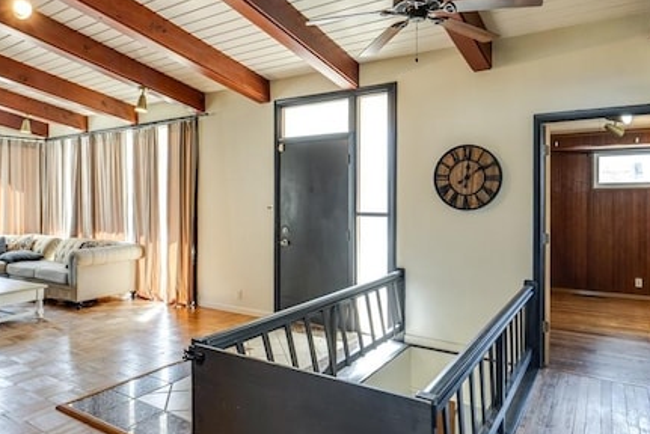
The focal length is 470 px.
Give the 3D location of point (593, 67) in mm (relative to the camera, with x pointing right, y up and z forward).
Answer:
(2064, 1162, 3695)

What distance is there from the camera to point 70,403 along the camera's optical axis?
318 cm

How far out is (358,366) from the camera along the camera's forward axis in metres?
3.84

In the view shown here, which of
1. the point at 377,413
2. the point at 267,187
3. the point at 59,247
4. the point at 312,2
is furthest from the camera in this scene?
the point at 59,247

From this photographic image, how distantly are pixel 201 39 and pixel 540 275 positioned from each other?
366 cm

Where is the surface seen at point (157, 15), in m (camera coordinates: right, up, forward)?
(-1.41, 1.69, 3.88)

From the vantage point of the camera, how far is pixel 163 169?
253 inches

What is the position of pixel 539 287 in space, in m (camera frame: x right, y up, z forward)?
(1.74, -0.57, 3.95)

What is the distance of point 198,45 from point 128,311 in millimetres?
3448

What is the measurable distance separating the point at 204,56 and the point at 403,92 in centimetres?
194

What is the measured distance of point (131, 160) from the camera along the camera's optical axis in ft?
21.9

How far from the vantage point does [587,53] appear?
3.72 metres

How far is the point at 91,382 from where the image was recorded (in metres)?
3.58

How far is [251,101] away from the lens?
561cm

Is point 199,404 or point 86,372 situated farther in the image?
point 86,372

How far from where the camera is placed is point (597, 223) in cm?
671

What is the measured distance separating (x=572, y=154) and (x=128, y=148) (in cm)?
635

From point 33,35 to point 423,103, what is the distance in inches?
138

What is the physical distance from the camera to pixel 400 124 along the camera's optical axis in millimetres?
4554

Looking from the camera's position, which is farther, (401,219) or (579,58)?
(401,219)

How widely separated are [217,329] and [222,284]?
98 cm

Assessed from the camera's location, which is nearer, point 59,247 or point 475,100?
point 475,100

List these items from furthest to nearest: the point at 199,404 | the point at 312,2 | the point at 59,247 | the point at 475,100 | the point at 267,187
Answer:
1. the point at 59,247
2. the point at 267,187
3. the point at 475,100
4. the point at 312,2
5. the point at 199,404
